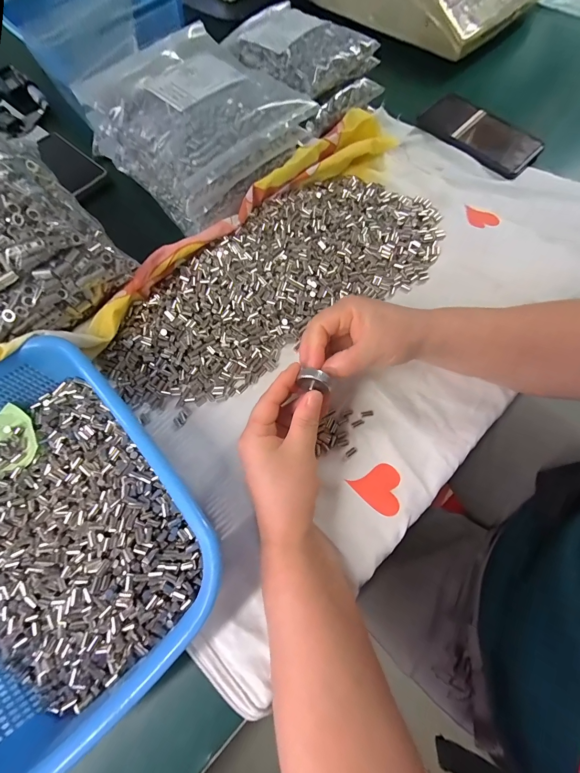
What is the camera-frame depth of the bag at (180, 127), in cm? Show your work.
Edge pixels: (86, 79), (230, 215)
Real span across the line of sight ≈ 24.4 cm
Apparent span = √((230 - 86)² + (215 - 79)²) = 198 px
Focal length ≈ 320 px
Depth = focal length × real span / apparent span = 320 × 24.4 / 198 = 39.4 cm
